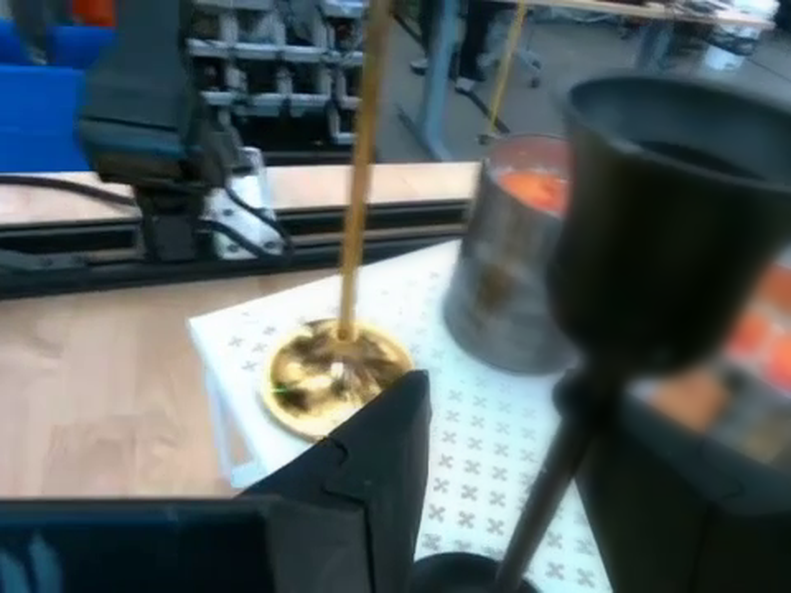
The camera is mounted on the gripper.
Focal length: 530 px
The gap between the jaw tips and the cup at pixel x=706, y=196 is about 0.063 m.
